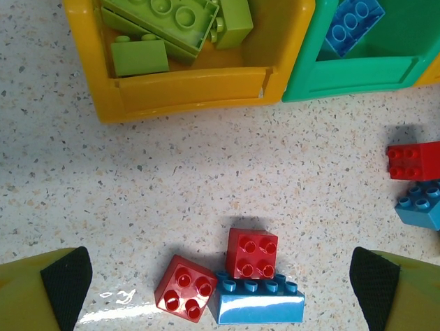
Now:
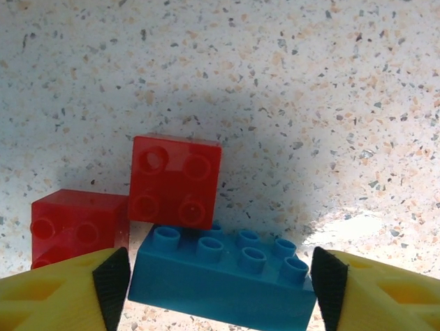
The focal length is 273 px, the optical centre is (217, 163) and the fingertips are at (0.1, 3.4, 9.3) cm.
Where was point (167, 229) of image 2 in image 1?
[251, 281]
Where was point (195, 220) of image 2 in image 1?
[270, 274]
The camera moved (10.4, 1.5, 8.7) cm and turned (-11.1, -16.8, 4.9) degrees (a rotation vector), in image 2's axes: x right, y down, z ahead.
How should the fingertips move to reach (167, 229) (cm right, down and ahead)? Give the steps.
Same point in image 1: (251, 281)
Lens distortion: small
Corrected for the turn = (251, 281) rotated by (11.1, 16.8, -4.9) degrees = (341, 223)
Parallax in x = 341 − 167 = 174 px
Pixels from centre = 341 − 217 = 124 px
Depth = (focal length × move right − pixels from centre × move ahead) ÷ parallax = (273 × 10.4 − 124 × 8.7) ÷ 174 = (2839.2 − 1078.8) ÷ 174 = 1760.4 ÷ 174 = 10.1 cm
Right of the camera = (x − centre x) × depth ÷ focal length = (167 − 217) × 10.1 ÷ 273 = -1.8 cm
Down from the camera = (y − centre y) × depth ÷ focal length = (229 − 163) × 10.1 ÷ 273 = 2.4 cm
Offset = (right, down, depth) − fingertips = (-1.8, 2.4, 10.1) − (0.1, 3.4, 9.3) = (-1.9, -1.0, 0.8) cm
Would the fingertips close on that exact spot? maybe
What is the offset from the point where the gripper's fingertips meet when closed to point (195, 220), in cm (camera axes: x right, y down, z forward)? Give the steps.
Same point in image 1: (270, 274)
Lens distortion: small
Corrected for the turn = (270, 274) rotated by (11.1, 16.8, -4.9) degrees = (363, 216)
Parallax in x = 363 − 195 = 168 px
Pixels from centre = 363 − 217 = 146 px
Depth = (focal length × move right − pixels from centre × move ahead) ÷ parallax = (273 × 10.4 − 146 × 8.7) ÷ 168 = (2839.2 − 1270.2) ÷ 168 = 1569 ÷ 168 = 9.3 cm
Right of the camera = (x − centre x) × depth ÷ focal length = (195 − 217) × 9.3 ÷ 273 = -0.7 cm
Down from the camera = (y − centre y) × depth ÷ focal length = (220 − 163) × 9.3 ÷ 273 = 1.9 cm
Offset = (right, down, depth) − fingertips = (-0.7, 1.9, 9.3) − (0.1, 3.4, 9.3) = (-0.8, -1.5, 0.0) cm
Would the fingertips close on that exact spot? maybe
